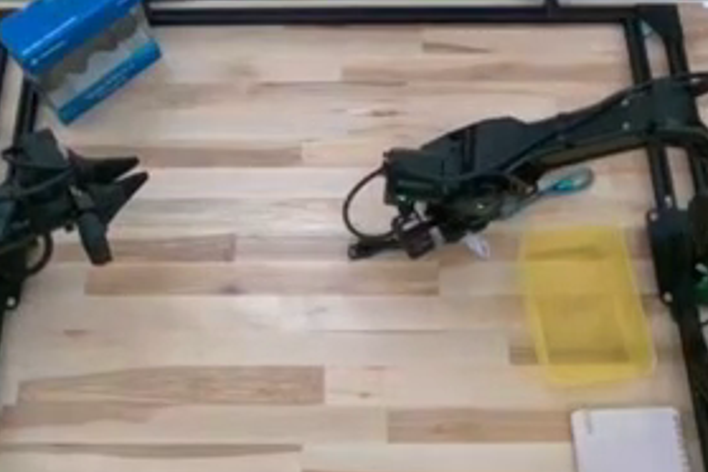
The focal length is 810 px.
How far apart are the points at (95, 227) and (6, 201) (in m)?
0.108
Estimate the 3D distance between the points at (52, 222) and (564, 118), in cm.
54.3
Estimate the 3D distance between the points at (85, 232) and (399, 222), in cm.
36.3
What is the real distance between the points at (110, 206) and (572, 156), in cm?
49.9
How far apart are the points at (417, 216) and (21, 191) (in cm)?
45.0
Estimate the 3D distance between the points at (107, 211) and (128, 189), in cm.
3.3
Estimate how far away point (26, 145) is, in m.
0.843
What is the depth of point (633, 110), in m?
0.715
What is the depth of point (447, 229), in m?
0.976
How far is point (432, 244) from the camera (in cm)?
96.0
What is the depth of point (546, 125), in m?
0.777
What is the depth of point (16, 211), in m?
0.852
